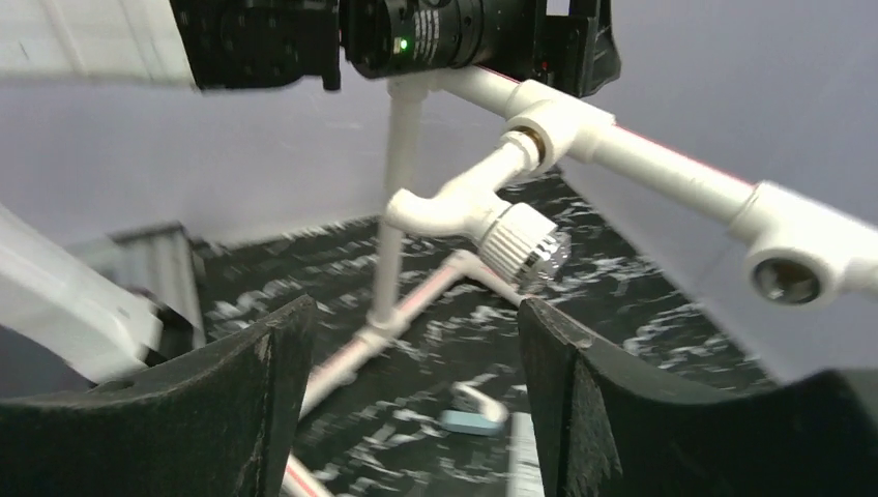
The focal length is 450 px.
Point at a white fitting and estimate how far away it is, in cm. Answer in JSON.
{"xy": [547, 118], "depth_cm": 26.0}
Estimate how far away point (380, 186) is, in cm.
82.6
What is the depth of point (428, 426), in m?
0.523
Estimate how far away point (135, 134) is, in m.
0.569
